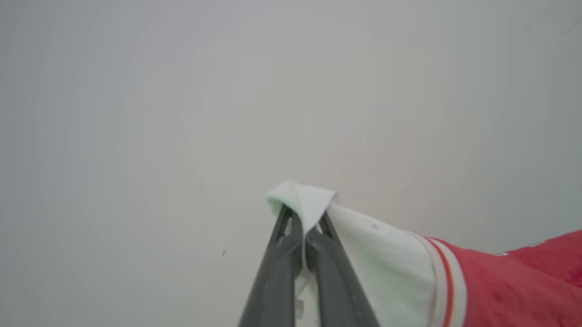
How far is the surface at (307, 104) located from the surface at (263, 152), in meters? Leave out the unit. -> 0.097
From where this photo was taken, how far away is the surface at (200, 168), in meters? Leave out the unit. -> 0.359
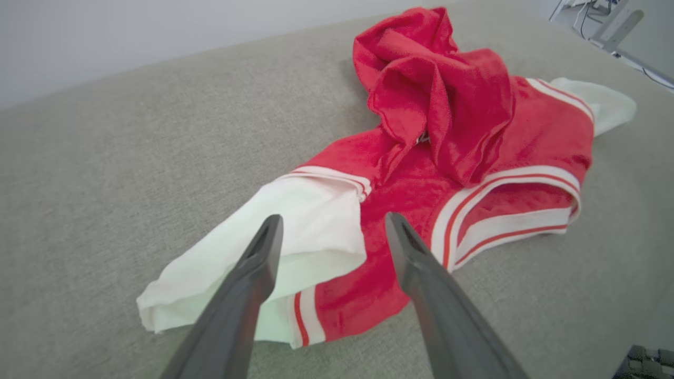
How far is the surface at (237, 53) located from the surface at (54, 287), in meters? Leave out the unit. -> 0.276
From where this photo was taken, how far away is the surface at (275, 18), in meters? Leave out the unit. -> 0.456
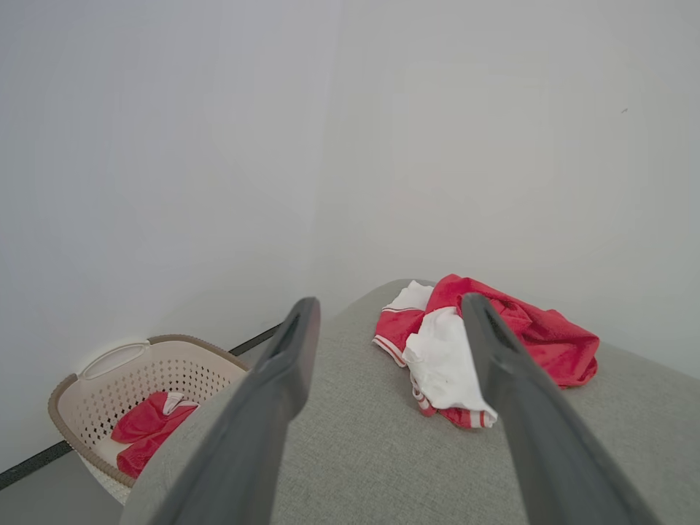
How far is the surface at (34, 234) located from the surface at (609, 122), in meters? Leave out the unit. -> 0.836
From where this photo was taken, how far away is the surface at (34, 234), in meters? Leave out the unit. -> 0.477
